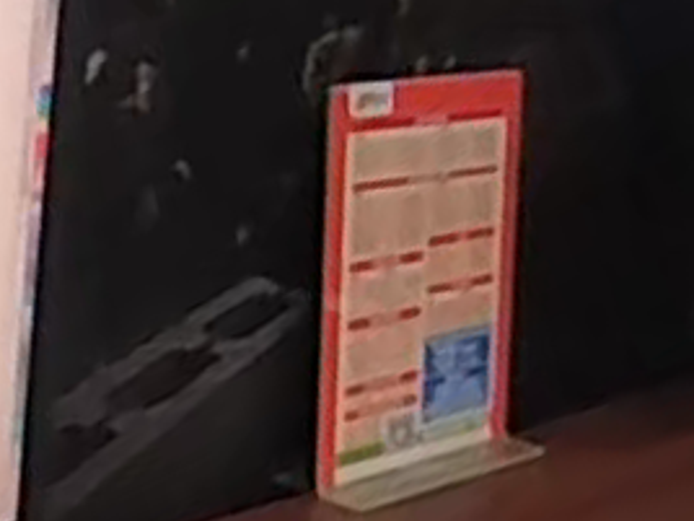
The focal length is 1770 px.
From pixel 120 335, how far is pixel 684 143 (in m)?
0.36

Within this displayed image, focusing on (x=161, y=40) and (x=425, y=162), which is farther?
(x=425, y=162)

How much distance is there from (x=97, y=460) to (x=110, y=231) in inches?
4.38

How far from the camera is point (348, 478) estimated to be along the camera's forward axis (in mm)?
938

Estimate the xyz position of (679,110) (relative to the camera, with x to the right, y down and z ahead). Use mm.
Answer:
(189, -86, 1018)

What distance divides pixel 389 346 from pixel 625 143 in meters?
0.20

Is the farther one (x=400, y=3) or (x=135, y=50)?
(x=400, y=3)

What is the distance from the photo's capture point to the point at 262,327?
0.90 m

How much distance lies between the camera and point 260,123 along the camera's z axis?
33.81 inches

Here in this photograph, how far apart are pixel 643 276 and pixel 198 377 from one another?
0.986ft

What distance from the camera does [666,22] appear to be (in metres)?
1.02

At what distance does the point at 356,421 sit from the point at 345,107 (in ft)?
0.55

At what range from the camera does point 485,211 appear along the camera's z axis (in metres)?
0.98

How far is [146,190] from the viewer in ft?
2.72

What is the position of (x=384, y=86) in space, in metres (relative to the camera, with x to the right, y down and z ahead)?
(0.019, -0.089, 0.905)

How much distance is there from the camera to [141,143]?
818mm

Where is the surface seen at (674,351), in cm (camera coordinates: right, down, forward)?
(19.0, 5.2, 104.7)

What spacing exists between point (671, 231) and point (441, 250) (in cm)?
15.1

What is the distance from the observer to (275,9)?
0.85 metres

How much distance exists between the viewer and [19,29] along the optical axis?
57.0cm

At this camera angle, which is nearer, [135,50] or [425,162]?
[135,50]
